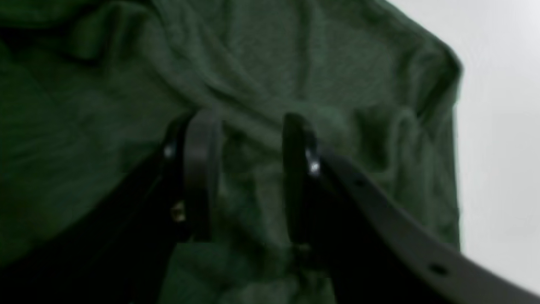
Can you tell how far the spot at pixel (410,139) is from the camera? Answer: Close to 8in.
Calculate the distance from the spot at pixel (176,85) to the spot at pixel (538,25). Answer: My estimate is 9in.
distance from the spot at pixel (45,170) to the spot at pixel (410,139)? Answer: approx 9in
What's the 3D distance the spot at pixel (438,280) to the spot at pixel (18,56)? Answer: Close to 10in.
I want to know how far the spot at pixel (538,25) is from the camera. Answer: Maybe 8in.
